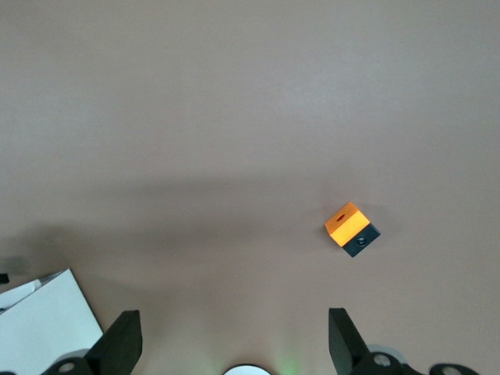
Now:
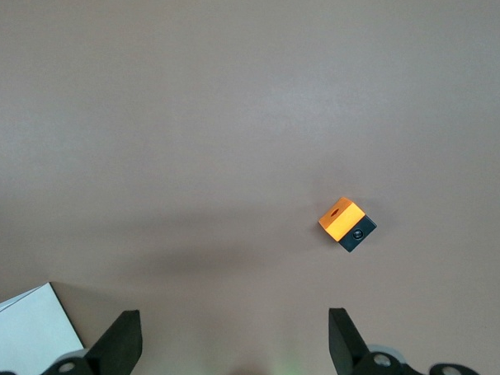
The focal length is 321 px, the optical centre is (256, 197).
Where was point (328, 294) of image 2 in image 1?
[330, 294]
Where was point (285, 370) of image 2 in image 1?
[285, 360]
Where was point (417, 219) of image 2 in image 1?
[423, 227]
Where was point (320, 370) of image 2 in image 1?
[319, 361]
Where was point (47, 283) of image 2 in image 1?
[67, 270]
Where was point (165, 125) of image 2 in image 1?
[179, 126]
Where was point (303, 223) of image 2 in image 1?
[309, 225]
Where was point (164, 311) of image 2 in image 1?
[175, 300]
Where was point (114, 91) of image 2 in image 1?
[130, 91]
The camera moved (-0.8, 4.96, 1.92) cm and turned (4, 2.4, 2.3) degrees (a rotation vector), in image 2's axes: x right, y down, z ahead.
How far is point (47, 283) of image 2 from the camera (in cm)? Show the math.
Same point in image 1: (67, 270)
Lens distortion: small
With the camera's turn undone = (67, 270) rotated by (-4, -2.4, -2.3) degrees = (48, 304)
Shift in y = 304 - 283 = 21 px
Pixels from centre = 304 - 197 = 107 px
Depth = (focal length · move down - pixels from centre · move ahead) / shift = (321 · 4.96 - 107 · 1.92) / 21 = (1592.16 - 205.44) / 21 = 1386.72 / 21 = 66.0 cm
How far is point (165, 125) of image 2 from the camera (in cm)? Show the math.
Same point in image 1: (179, 126)
Lens distortion: small
With the camera's turn undone = (179, 126) rotated by (-4, -2.4, -2.3) degrees = (163, 152)
Shift in y = 152 - 125 = 27 px
Pixels from centre = 152 - 197 = -45 px
Depth = (focal length · move down - pixels from centre · move ahead) / shift = (321 · 4.96 - (-45) · 1.92) / 27 = (1592.16 - (-86.4)) / 27 = 1678.56 / 27 = 62.2 cm
